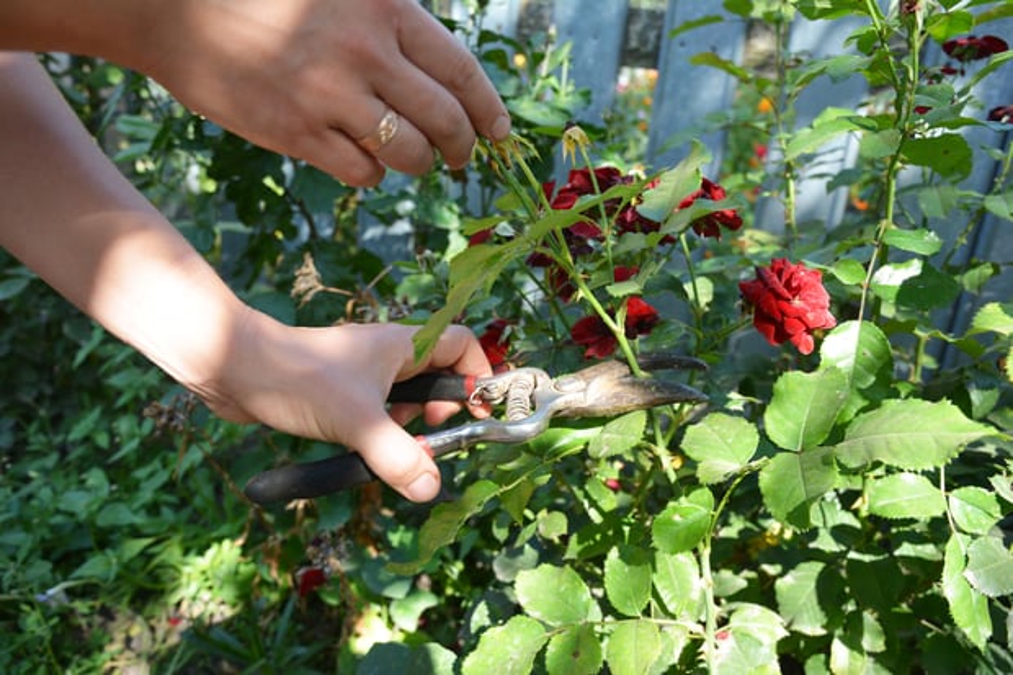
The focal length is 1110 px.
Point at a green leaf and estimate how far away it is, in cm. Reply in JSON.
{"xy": [909, 435], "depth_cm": 43.4}
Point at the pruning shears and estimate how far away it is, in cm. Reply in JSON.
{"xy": [513, 424], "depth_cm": 47.9}
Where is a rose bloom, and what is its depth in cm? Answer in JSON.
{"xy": [788, 303], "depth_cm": 48.6}
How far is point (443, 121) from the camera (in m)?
0.451
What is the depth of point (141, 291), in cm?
48.5
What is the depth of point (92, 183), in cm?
48.9
